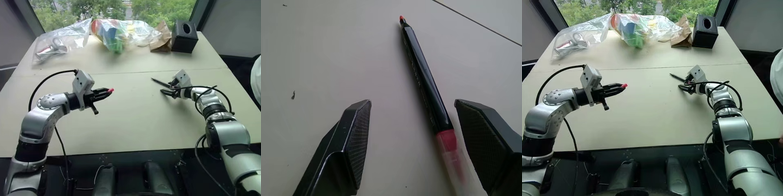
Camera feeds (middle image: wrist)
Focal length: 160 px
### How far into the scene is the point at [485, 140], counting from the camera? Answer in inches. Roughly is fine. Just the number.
3

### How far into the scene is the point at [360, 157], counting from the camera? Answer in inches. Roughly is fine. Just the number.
3

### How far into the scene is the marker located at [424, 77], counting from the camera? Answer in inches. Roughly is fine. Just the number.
4

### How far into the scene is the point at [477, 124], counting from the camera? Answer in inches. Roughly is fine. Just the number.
3

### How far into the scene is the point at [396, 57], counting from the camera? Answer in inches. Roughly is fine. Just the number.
5

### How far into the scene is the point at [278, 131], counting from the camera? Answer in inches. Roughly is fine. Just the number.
4

